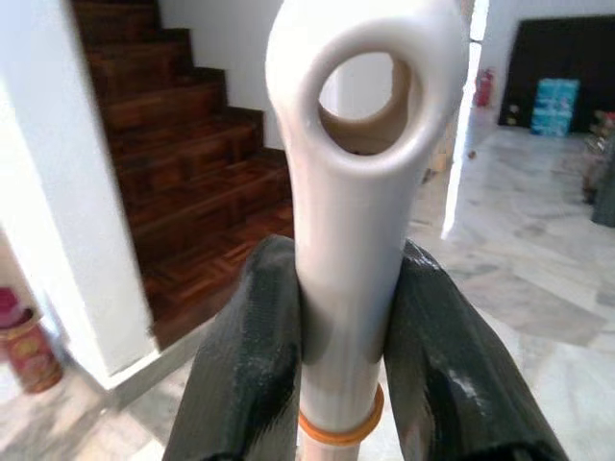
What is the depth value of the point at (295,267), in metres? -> 0.076 m from the camera.
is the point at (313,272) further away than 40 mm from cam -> Yes.
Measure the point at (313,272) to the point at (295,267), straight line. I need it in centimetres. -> About 0.6 cm, straight-line.
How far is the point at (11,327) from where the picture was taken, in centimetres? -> That's 94.0 cm.
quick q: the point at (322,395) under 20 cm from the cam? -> Yes.
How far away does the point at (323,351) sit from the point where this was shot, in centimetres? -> Depth: 8.3 cm.
